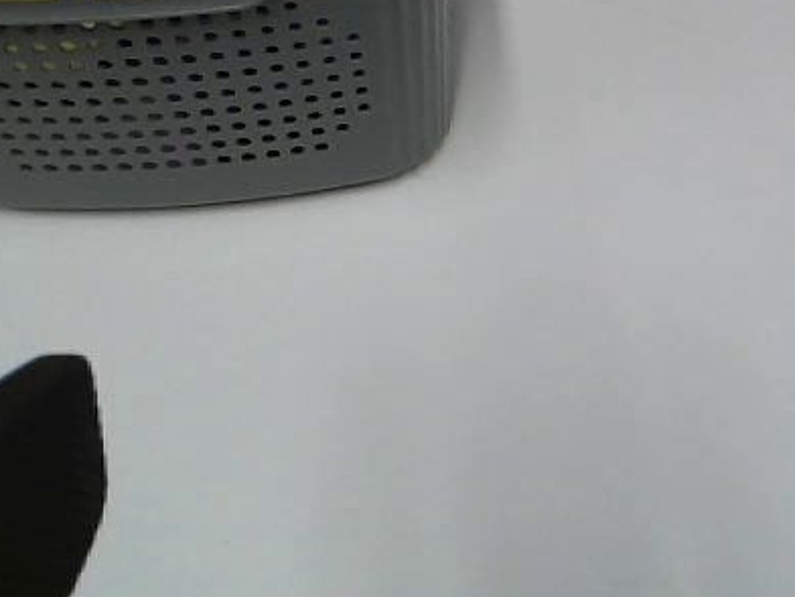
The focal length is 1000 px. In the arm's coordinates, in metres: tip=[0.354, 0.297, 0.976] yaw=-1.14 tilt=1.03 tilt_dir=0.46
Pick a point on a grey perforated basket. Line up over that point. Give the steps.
Grey perforated basket: at (187, 57)
Where the gripper would land: below the picture
Gap right in the picture ≈ -0.107 m
Gap up in the picture ≈ 0.198 m
Picture right, in the arm's axes = (cos(yaw), sin(yaw)) = (cos(-1.14), sin(-1.14)) = (0.418, -0.909)
Picture up, in the arm's axes = (-sin(yaw), cos(yaw)) = (0.909, 0.418)
Move = gap right × picture right + gap up × picture up = -0.107 × (0.418, -0.909) + 0.198 × (0.909, 0.418) = (0.135, 0.180) m
Target = tip + move = (0.354, 0.297) + (0.135, 0.180) = (0.489, 0.477) m
Length of the move = √(0.135² + 0.180²) = 0.225 m
Lined up to begin with (within 0.02 m)? 0.225 ≥ 0.02, so no
